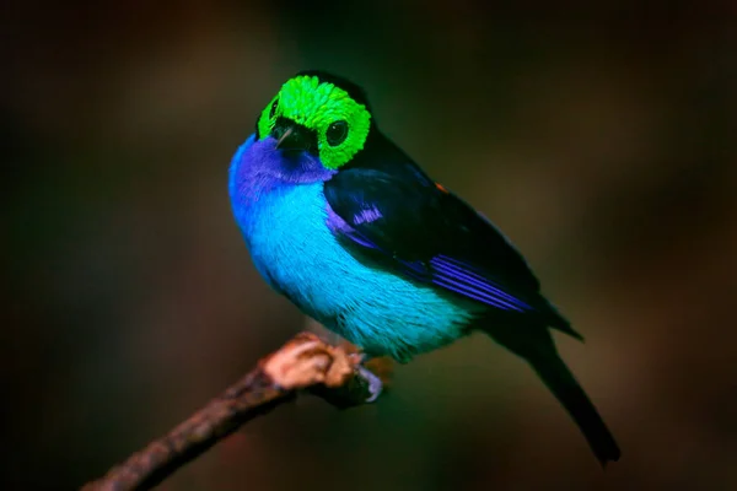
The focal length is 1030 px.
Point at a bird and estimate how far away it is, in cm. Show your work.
Position in the image: (387, 243)
Endpoints: (254, 133), (619, 449)
Size in the image = sqrt((619 - 254)^2 + (449 - 133)^2) = 483 px
True size ≈ 10.5 cm
Distance from the camera = focal length * true size / size in the image = 1030 * 10.5 / 483 = 22.4 cm
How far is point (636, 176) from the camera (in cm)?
24.5
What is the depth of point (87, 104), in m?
0.252
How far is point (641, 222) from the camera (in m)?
0.243
